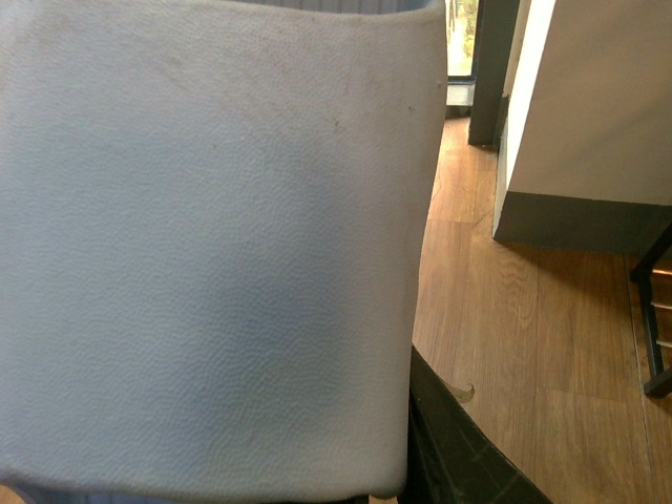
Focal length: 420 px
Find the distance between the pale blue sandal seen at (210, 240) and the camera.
6.0 cm.
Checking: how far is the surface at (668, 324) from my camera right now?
58.2 cm.
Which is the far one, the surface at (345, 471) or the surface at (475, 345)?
The surface at (475, 345).
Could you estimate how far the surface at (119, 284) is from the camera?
5.9 cm.
